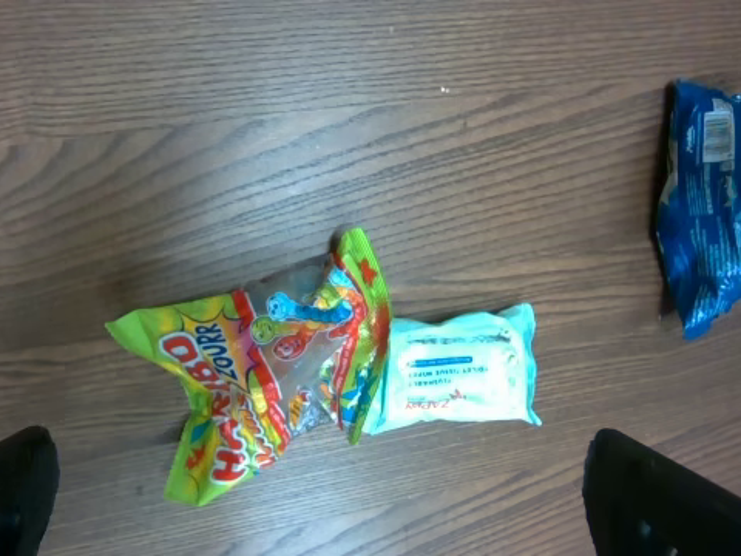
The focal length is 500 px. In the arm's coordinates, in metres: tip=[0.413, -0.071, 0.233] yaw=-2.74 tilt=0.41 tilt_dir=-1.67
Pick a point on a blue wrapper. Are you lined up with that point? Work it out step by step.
Blue wrapper: at (707, 206)
Spot straight below the gripper: (242, 301)
Offset right in the image ~ 0.334 m
Offset up in the image ~ 0.062 m
Image right, in the arm's axes = (cos(yaw), sin(yaw)) = (cos(-2.74), sin(-2.74)) = (-0.920, -0.391)
Image up, in the arm's axes = (-sin(yaw), cos(yaw)) = (0.391, -0.920)
Move = offset right * image right + offset up * image up = 0.334 * (-0.920, -0.391) + 0.062 * (0.391, -0.920) = (-0.283, -0.188) m
New position = tip + move = (0.413, -0.071) + (-0.283, -0.188) = (0.130, -0.259) m
Length of the move = sqrt((-0.283)**2 + (-0.188)**2) = 0.340 m
Lined up (within 0.02 m)? 0.340 >= 0.02, so no
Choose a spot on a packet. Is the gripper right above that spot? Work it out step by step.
Packet: at (460, 363)
Spot straight below the gripper: (242, 301)
Offset right in the image ~ 0.144 m
Offset up in the image ~ -0.046 m
Image right, in the arm's axes = (cos(yaw), sin(yaw)) = (cos(-2.74), sin(-2.74)) = (-0.920, -0.391)
Image up, in the arm's axes = (-sin(yaw), cos(yaw)) = (0.391, -0.920)
Move = offset right * image right + offset up * image up = 0.144 * (-0.920, -0.391) + (-0.046) * (0.391, -0.920) = (-0.150, -0.014) m
New position = tip + move = (0.413, -0.071) + (-0.150, -0.014) = (0.263, -0.085) m
Length of the move = sqrt((-0.150)**2 + (-0.014)**2) = 0.151 m
Lined up (within 0.02 m)? 0.151 >= 0.02, so no
